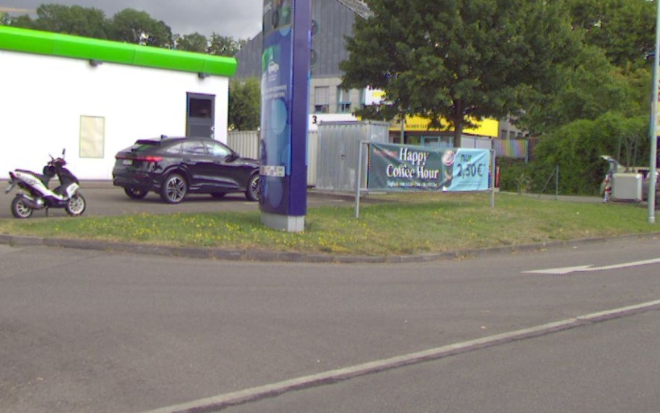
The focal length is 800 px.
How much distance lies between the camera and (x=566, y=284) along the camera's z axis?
38.8 feet

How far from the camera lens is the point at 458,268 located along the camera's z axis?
1287 centimetres

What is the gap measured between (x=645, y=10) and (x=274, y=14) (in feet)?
191

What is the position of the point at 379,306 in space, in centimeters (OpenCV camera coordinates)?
(52, 107, 912)

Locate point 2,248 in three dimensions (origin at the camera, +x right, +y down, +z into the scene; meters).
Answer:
(-4.64, 0.59, 10.87)

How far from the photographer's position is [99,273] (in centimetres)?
956

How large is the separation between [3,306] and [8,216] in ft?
19.7

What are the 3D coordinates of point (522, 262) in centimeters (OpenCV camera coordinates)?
(314, 89, 1401)

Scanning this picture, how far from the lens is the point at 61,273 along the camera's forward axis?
932 centimetres

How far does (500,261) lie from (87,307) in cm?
822

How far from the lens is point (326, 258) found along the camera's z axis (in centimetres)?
1269

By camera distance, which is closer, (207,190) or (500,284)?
(500,284)

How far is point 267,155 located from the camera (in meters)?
15.0

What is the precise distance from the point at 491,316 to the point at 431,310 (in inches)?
24.7

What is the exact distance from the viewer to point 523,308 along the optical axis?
973cm

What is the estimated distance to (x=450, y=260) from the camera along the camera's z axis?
536 inches

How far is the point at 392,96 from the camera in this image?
25569mm

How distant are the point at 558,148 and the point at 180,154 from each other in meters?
32.0

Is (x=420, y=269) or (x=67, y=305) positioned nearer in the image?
(x=67, y=305)

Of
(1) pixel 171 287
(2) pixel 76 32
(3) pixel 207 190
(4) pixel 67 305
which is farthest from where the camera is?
(2) pixel 76 32

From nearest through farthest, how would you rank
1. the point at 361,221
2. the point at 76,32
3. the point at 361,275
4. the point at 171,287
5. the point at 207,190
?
the point at 171,287 → the point at 361,275 → the point at 361,221 → the point at 207,190 → the point at 76,32

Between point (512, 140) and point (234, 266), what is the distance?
40098mm
